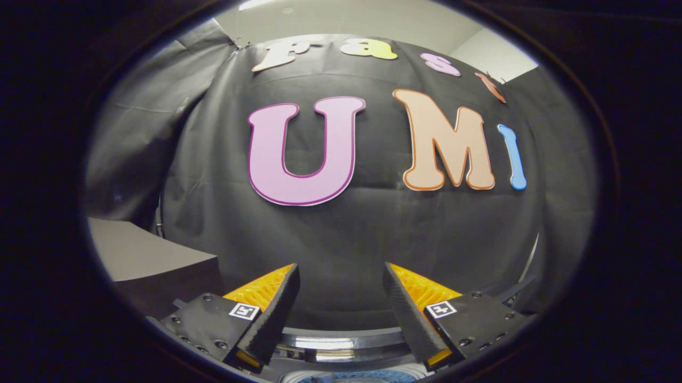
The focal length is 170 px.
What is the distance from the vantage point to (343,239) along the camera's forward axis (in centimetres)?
35.5

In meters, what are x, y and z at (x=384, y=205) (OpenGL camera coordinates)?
(0.081, -0.015, -0.354)

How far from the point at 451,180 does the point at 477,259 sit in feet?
0.898

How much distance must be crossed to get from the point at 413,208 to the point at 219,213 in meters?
0.462

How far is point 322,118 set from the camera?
363 mm

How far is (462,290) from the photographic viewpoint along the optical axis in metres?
0.347

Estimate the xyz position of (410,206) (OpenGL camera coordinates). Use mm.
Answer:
(139, -19, -354)

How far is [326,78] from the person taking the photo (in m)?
0.374

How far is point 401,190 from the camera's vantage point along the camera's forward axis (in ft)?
1.159

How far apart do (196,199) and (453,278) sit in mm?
720

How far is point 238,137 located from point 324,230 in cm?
34.9

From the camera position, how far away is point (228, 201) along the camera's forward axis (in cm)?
35.7

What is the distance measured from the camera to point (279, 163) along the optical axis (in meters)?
0.356

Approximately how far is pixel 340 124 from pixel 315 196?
0.620 feet

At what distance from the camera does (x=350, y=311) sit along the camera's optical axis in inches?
13.80

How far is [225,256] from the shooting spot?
35.2 centimetres

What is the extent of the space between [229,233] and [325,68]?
1.950 feet

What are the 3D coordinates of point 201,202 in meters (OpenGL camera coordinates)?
(-0.378, -0.013, -0.342)
